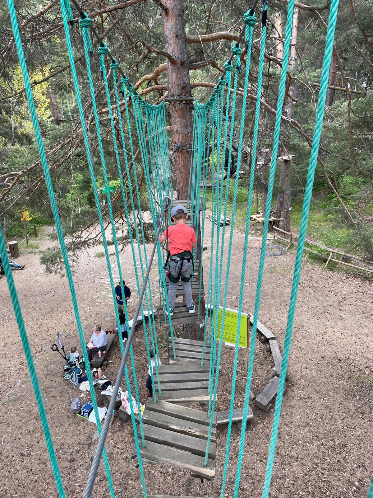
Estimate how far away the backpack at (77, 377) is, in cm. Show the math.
Edges: (76, 366), (76, 385)
Real size: about 26.1 cm
Apparent size = 385 - 366 = 19 px
Focal length: about 310 px
Distance from the camera = focal length * real size / apparent size = 310 * 26.1 / 19 = 425.8 cm
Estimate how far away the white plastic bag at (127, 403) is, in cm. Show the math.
Edges: (124, 392), (130, 414)
Real size: about 26.3 cm
Apparent size = sqrt((130 - 124)^2 + (414 - 392)^2) = 23 px
Distance from the camera = focal length * real size / apparent size = 310 * 26.3 / 23 = 354.5 cm
